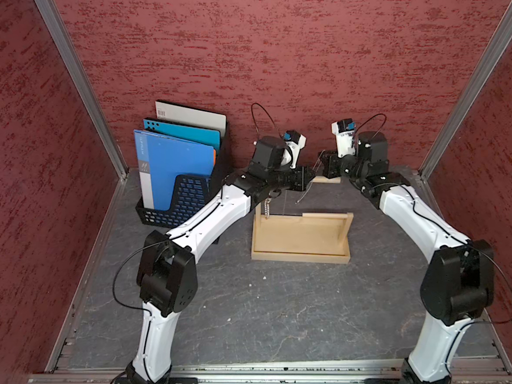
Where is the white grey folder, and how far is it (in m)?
(189, 116), 0.997 m
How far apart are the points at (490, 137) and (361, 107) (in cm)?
38.2
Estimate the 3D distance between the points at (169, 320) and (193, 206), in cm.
42.7
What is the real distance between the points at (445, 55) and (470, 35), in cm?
7.2
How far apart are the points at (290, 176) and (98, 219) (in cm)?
74.1
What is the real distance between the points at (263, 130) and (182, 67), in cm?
33.8
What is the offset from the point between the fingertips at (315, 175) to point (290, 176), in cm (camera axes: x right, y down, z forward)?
-7.5, 1.2, -9.2
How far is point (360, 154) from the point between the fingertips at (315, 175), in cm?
16.1
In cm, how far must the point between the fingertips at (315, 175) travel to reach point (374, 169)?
18.3
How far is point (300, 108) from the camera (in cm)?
105.0
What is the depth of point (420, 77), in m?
0.971
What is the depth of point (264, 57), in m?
0.917
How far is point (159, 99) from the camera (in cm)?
102.0
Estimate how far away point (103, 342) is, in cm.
83.5
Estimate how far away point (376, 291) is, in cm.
93.2
